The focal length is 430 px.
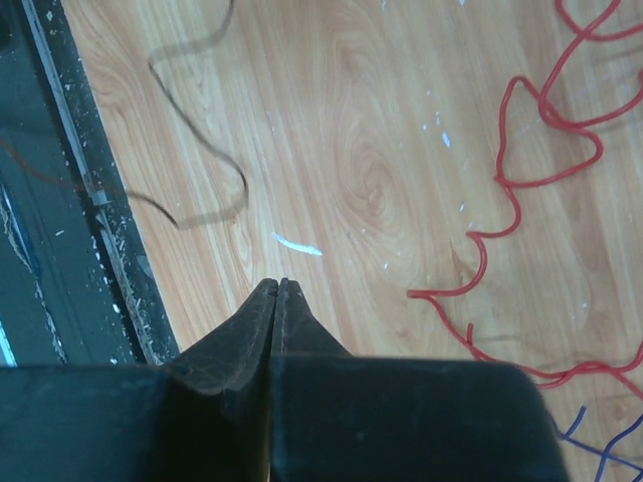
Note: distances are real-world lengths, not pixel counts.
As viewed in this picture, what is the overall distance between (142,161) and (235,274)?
3.97 inches

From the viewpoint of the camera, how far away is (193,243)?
0.945ft

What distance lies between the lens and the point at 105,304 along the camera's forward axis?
0.312 m

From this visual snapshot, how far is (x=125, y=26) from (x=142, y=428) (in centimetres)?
30.5

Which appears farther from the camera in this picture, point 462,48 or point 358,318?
point 358,318

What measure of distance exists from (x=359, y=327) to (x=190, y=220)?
13.1cm

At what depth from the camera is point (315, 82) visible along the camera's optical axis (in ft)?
0.820

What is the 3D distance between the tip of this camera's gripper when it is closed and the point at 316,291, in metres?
0.127

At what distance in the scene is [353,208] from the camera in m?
0.259

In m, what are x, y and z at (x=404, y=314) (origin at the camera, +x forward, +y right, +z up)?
(0.264, 0.049, -0.044)

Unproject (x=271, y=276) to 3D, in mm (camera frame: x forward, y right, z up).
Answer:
(279, -33, -23)

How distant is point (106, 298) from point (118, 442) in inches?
12.52

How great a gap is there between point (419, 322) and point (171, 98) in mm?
210

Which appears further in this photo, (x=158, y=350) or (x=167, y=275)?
(x=158, y=350)

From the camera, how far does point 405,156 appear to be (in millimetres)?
246

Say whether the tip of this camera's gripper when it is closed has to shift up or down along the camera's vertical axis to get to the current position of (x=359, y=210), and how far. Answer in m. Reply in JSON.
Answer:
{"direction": "up", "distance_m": 0.035}

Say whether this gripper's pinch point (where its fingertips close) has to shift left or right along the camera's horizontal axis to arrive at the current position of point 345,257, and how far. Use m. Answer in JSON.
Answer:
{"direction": "right", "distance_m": 0.031}

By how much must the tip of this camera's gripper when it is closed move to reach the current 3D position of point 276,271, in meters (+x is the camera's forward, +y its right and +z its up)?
(0.129, -0.013, -0.003)

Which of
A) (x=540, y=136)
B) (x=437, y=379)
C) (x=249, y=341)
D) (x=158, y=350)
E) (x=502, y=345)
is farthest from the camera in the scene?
(x=158, y=350)

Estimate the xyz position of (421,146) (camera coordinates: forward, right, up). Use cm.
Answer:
(24.3, 5.5, 5.3)

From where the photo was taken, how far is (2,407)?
3.0 centimetres

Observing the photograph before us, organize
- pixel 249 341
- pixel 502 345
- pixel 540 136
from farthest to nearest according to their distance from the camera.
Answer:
pixel 502 345 > pixel 540 136 > pixel 249 341

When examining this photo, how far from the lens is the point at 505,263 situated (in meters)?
0.245

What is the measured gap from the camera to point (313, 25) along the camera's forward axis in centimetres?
24.4

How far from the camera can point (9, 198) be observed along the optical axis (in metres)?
0.312

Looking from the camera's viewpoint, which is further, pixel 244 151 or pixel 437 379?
pixel 244 151

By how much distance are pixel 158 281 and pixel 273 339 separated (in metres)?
0.234
